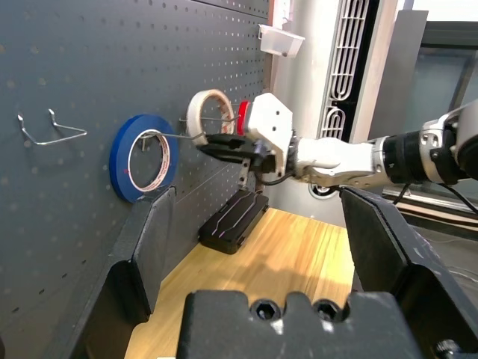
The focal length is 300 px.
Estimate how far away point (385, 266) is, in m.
0.088
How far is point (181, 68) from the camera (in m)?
0.420
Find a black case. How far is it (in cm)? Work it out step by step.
Pixel: (233, 218)
Edges: (220, 209), (250, 233)
Apparent span = sqrt((250 - 220)^2 + (233 - 209)^2) = 38 px
Real span ≈ 8.5 cm
Depth = focal length * real span / apparent span = 300 * 8.5 / 38 = 67.1 cm
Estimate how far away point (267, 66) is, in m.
0.739
